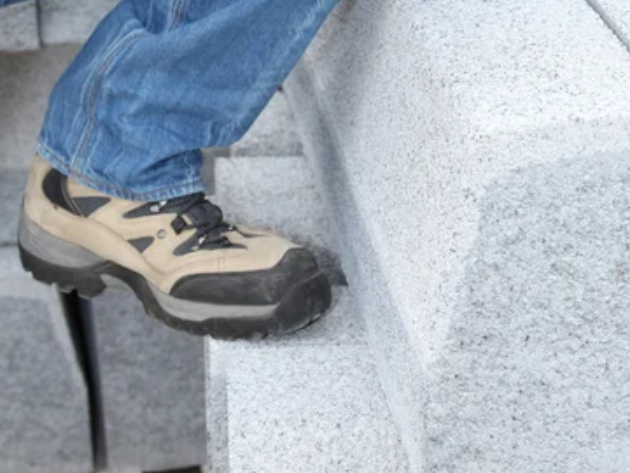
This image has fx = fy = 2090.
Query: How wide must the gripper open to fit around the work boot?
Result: about 0.11 meters
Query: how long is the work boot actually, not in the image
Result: about 0.28 meters
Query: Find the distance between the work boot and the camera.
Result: about 1.83 meters
